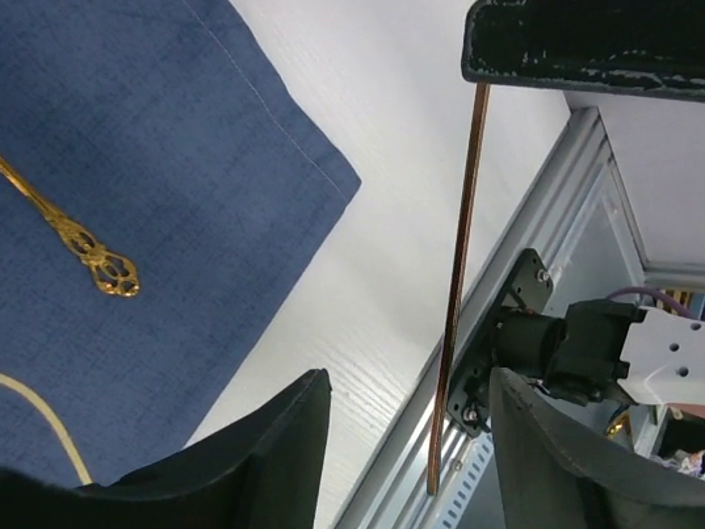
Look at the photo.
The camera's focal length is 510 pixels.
To reach the cloth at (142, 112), the hand has to go left.
The cloth lies ahead of the gripper tips, along the gripper axis, by seventeen centimetres.
The forward offset of the golden fork from the gripper's fingertips along the gripper's pointing direction is eleven centimetres.
Relative to the end effector, the golden fork falls on the left.
